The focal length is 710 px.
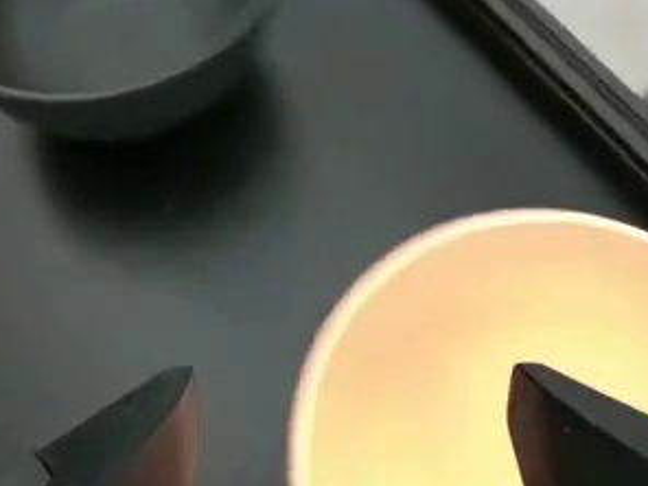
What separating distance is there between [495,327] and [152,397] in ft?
0.534

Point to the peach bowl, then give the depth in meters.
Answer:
(423, 401), 0.233 meters

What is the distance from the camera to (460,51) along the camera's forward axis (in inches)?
13.25

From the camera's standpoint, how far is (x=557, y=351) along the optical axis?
0.237 meters

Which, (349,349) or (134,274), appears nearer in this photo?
(349,349)

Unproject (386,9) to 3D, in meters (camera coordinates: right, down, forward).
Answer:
(0.029, -0.111, 0.345)

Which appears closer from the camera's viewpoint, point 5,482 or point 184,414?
point 5,482

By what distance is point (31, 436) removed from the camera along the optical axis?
25.7 centimetres

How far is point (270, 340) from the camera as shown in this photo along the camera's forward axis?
0.905 feet

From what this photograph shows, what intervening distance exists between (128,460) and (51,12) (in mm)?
294

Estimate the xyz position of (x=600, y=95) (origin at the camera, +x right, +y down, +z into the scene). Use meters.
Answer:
(0.118, -0.063, 0.312)

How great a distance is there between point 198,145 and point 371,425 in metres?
0.155

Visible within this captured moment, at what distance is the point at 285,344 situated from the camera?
0.903 feet

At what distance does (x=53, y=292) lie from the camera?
282mm

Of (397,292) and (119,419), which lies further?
(397,292)

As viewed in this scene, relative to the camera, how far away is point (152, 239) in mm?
293

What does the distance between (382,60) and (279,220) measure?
94 mm

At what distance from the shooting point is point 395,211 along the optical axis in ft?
0.986
